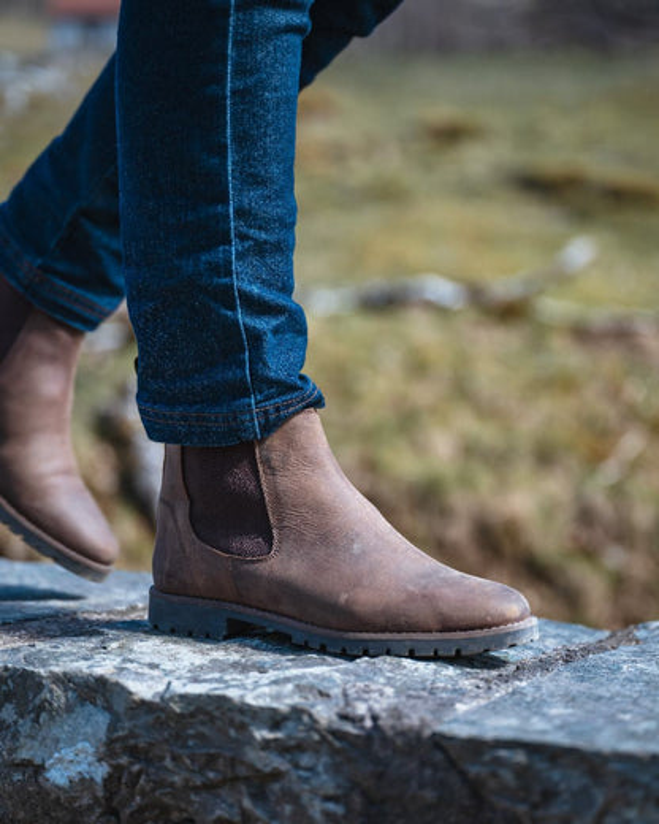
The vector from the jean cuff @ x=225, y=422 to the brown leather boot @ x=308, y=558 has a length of 0.118 m.
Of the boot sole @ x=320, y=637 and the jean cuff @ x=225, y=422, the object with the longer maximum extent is the boot sole.
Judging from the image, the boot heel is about 0.078 m long.
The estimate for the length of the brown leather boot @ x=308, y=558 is 0.286 m.
